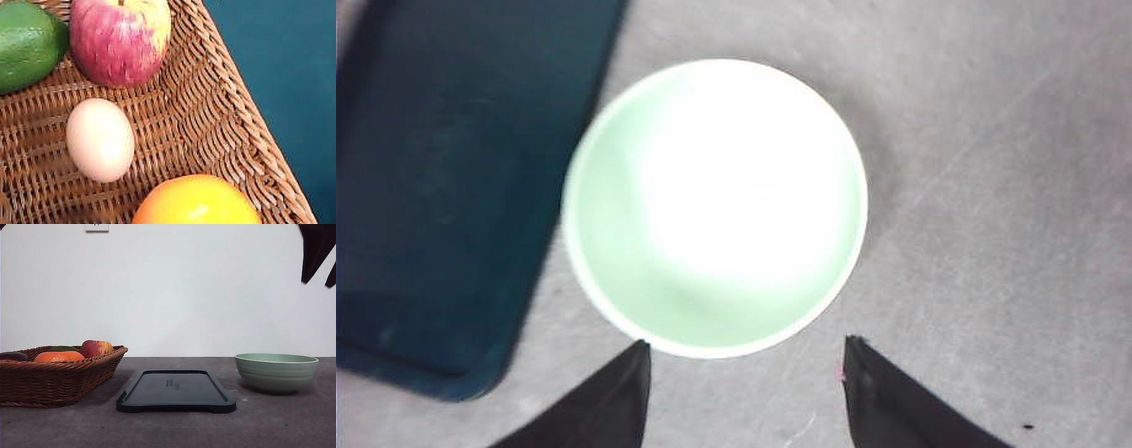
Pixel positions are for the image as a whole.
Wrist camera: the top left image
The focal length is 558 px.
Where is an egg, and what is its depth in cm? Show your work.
Position in the image: (98, 138)
Edge pixels: (100, 99), (100, 183)
Size in the image = 183 − 99 = 84 px
Real size ≈ 5.5 cm
Distance = focal length × real size ÷ size in the image = 558 × 5.5 ÷ 84 = 36.5 cm
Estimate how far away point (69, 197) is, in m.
0.376
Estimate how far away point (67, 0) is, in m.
0.424
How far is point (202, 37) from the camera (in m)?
0.378
